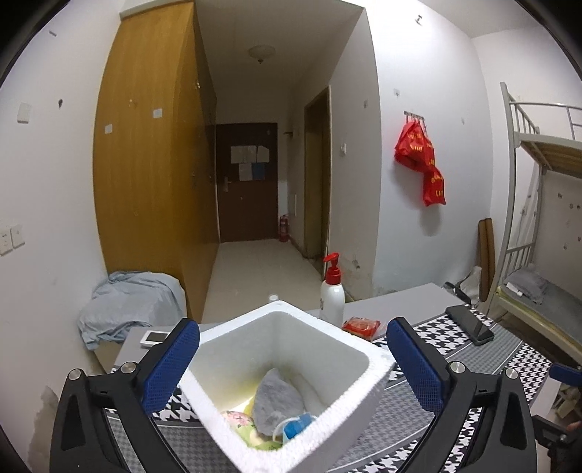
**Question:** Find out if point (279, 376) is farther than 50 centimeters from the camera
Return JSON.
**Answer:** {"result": false}

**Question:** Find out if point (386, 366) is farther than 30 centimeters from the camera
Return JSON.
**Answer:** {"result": false}

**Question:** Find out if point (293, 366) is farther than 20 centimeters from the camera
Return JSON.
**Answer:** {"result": true}

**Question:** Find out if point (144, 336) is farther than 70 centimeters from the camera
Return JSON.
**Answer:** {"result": false}

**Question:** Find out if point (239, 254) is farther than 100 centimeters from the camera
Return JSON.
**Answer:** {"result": true}

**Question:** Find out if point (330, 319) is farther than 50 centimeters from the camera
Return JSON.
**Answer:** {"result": false}

